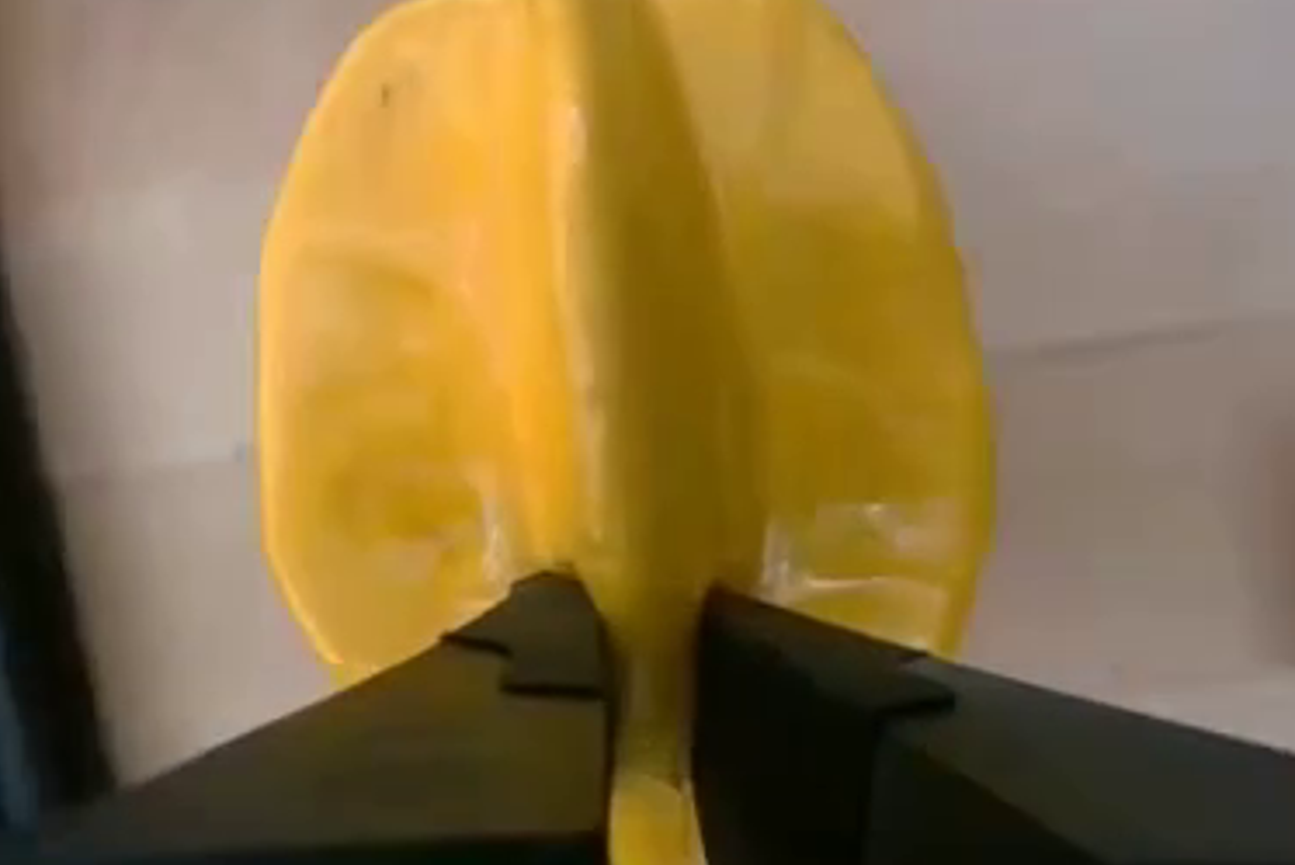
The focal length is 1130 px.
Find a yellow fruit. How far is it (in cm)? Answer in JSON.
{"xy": [619, 345], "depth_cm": 9.4}
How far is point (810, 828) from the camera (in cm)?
7.0
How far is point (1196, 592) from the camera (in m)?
0.140
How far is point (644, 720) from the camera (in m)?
0.098
